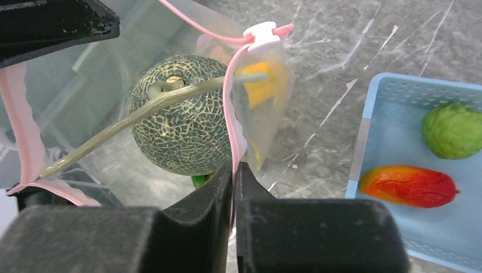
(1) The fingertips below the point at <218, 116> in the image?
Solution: Yep.
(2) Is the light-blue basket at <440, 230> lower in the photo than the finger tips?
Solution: Yep.
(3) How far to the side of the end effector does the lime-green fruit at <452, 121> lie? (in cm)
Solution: About 26.0 centimetres to the right, I think.
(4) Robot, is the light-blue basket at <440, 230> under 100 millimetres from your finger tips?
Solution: Nope
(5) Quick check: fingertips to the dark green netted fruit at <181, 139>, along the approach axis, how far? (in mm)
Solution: About 43 millimetres.
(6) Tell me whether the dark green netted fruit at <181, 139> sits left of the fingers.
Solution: Yep
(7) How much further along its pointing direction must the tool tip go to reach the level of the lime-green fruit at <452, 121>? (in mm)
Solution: About 125 millimetres along the axis.
